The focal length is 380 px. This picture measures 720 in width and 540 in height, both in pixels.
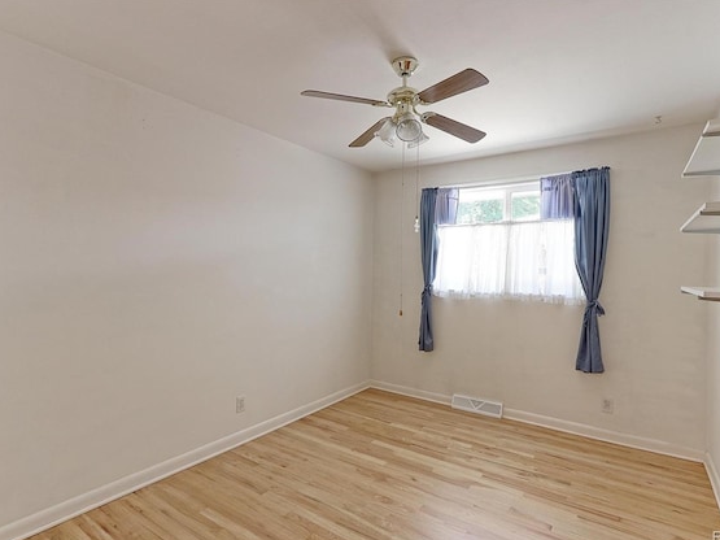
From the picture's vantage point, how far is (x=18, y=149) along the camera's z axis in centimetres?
213

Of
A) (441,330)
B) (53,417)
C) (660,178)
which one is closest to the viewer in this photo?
(53,417)

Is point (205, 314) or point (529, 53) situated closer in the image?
point (529, 53)

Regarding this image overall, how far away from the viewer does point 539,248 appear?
3.53m

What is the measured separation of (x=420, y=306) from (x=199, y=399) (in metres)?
2.45

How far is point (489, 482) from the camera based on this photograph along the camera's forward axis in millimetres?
2557

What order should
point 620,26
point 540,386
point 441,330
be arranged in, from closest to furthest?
point 620,26 < point 540,386 < point 441,330

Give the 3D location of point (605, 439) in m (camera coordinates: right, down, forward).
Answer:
(2.14, 1.47, 3.17)

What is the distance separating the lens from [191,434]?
9.52 ft

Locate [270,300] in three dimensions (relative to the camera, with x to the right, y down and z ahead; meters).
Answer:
(-0.80, 0.28, 3.50)

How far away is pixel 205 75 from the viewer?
2.43 metres

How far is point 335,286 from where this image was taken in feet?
13.9

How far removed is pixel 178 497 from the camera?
2464mm

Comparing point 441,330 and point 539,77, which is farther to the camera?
point 441,330

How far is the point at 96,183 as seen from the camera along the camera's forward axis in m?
2.41

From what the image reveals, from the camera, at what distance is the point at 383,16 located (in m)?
1.79

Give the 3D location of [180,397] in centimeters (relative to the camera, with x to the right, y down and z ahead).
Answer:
(-129, 93, 284)

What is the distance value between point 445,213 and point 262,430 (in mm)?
2808

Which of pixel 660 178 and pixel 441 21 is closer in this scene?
pixel 441 21

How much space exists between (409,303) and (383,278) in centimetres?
47

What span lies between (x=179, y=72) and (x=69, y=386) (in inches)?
77.8

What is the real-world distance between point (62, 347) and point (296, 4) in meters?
2.24

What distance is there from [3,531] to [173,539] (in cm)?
85
